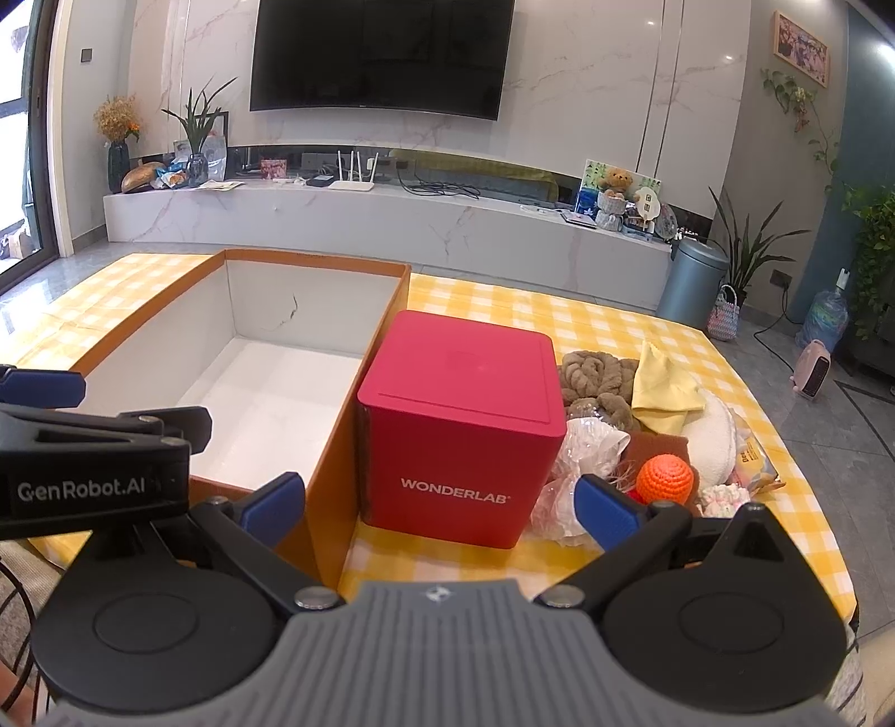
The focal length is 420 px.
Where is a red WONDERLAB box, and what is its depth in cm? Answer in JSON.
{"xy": [464, 424], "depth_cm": 21.5}
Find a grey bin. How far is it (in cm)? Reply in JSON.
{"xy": [691, 282], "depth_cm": 143.8}
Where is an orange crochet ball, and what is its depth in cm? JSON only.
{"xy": [665, 477], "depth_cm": 24.2}
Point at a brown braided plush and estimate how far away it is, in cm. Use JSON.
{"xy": [592, 381], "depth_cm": 38.0}
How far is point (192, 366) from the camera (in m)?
0.372
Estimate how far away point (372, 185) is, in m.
1.699
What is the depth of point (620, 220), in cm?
164.7
